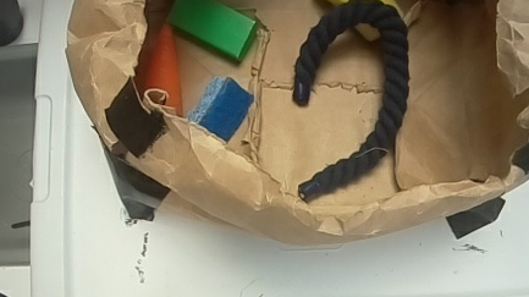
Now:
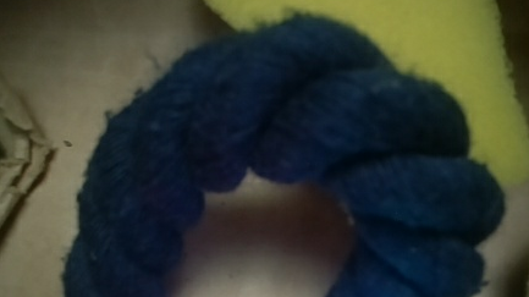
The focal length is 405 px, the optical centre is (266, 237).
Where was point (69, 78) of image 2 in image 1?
[267, 12]
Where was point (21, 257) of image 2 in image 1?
[270, 59]
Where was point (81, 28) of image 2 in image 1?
out of view
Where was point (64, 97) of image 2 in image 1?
[267, 18]
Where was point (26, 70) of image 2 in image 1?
[254, 12]
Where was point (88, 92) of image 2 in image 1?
[273, 15]
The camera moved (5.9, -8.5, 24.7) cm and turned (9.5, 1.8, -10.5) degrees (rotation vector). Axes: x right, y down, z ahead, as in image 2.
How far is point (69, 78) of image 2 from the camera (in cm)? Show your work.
Match in image 1: (267, 12)
Lens distortion: too large to triangulate
Depth ~ 8.2 cm
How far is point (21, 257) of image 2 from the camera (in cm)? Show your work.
Match in image 1: (270, 59)
Lens distortion: too large to triangulate
Depth ~ 7.4 cm
